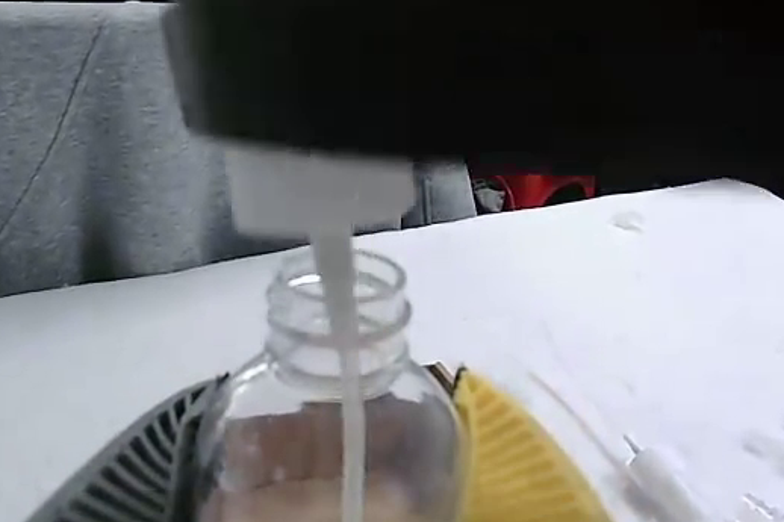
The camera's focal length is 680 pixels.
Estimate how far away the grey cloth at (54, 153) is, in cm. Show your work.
Physical span: about 19.7 cm
Edges: (54, 5), (54, 286)
Apparent span = 286 - 5 = 281 px
Depth = focal length * physical span / apparent span = 680 * 19.7 / 281 = 47.7 cm
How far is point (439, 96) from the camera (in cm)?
6.2
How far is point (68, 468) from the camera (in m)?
0.35
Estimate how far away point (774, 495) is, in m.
0.33
